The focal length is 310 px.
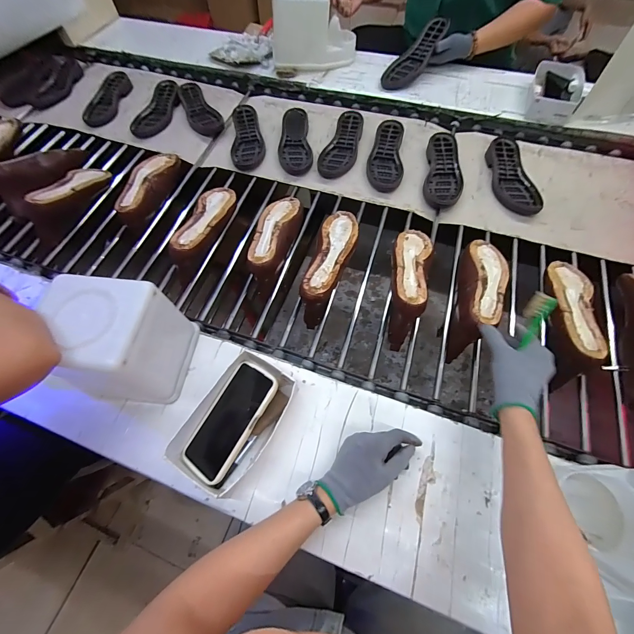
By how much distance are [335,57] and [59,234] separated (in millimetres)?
947

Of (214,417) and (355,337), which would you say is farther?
(355,337)

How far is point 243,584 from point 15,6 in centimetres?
176.1

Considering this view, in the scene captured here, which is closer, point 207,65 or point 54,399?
point 54,399

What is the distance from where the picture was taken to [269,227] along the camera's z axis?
25.92 inches

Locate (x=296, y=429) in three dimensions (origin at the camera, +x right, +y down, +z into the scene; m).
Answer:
(-0.032, 0.177, 0.489)

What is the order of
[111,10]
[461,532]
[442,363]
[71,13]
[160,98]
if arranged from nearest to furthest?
1. [461,532]
2. [442,363]
3. [160,98]
4. [71,13]
5. [111,10]

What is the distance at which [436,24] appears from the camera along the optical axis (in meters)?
0.913

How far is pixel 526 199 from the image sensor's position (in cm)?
73.3

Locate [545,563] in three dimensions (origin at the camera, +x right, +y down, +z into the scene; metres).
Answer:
(0.217, 0.234, 0.295)

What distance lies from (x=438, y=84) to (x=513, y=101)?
0.216 m

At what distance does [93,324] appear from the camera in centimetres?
40.1

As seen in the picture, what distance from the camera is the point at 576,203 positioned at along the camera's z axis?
74.7cm

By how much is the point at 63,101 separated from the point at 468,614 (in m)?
1.708

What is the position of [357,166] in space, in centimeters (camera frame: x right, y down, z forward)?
(10.6, -39.5, 81.8)

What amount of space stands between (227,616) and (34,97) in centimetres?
160.2

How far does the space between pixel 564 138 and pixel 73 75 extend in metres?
1.636

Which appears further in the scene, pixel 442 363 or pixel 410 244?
pixel 410 244

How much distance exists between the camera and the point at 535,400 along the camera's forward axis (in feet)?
1.361

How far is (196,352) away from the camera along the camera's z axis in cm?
55.5

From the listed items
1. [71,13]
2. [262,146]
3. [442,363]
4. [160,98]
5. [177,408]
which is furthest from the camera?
[71,13]

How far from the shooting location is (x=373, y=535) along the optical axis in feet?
1.390

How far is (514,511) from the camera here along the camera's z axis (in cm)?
34.0
